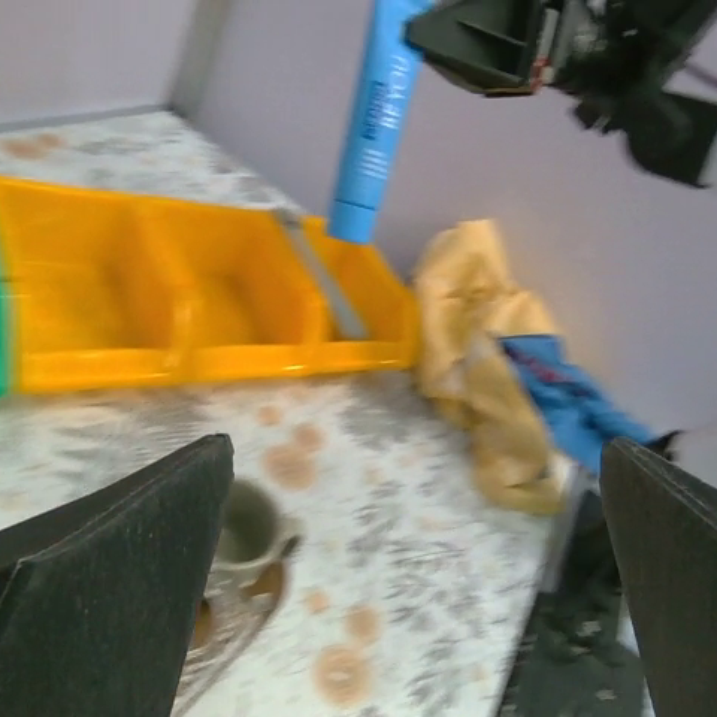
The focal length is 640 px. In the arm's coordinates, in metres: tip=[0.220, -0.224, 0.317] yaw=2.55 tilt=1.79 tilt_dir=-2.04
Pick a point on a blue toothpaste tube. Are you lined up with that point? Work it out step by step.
Blue toothpaste tube: pixel (389, 60)
Where the gripper would land if lowered vertically: below the image
Gap right in the image ≈ -0.030 m
Gap up in the image ≈ 0.286 m
Image right, in the arm's axes = (cos(yaw), sin(yaw)) = (cos(2.55), sin(2.55)) = (-0.830, 0.558)
Image up, in the arm's axes = (-sin(yaw), cos(yaw)) = (-0.558, -0.830)
Move = gap right × image right + gap up × image up = -0.030 × (-0.830, 0.558) + 0.286 × (-0.558, -0.830) = (-0.135, -0.254) m
Goal = tip + move = (0.220, -0.224) + (-0.135, -0.254) = (0.085, -0.478) m
Length of the move = √((-0.135)² + (-0.254)²) = 0.288 m
Lined up (within 0.02 m)? 0.288 ≥ 0.02, so no
